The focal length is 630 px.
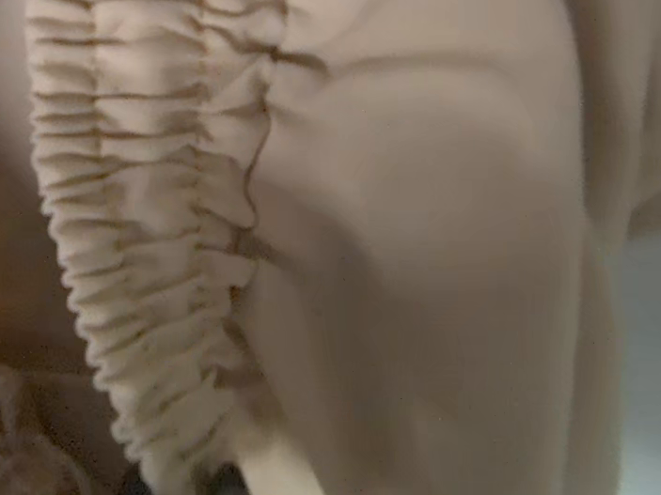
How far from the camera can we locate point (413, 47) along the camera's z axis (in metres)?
0.10

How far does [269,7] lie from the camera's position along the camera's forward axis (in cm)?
9.7

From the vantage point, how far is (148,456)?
3.67 inches

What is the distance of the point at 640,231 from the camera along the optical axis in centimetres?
14.9

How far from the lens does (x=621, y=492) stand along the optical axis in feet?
0.51

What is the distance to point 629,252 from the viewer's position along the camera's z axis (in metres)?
0.15
